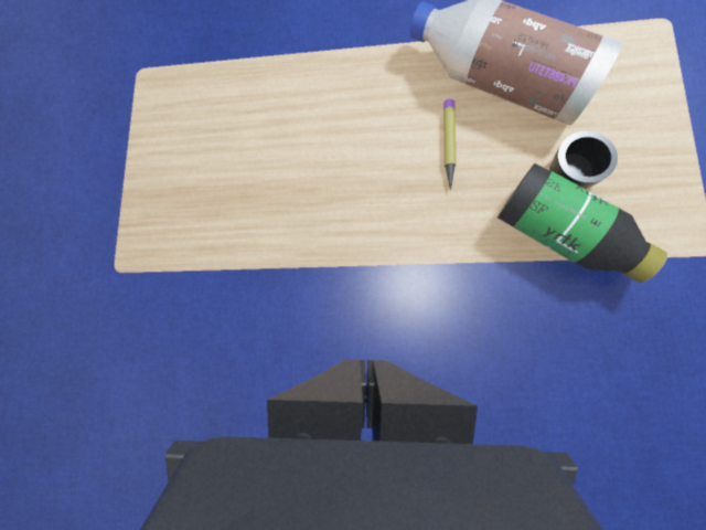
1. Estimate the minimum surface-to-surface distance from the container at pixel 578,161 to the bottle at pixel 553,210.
~0.6 centimetres
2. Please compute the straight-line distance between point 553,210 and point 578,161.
~8.8 centimetres
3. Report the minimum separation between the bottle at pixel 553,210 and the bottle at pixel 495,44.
~5.1 centimetres
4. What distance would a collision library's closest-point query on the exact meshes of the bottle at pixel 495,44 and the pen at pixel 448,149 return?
~1.6 centimetres
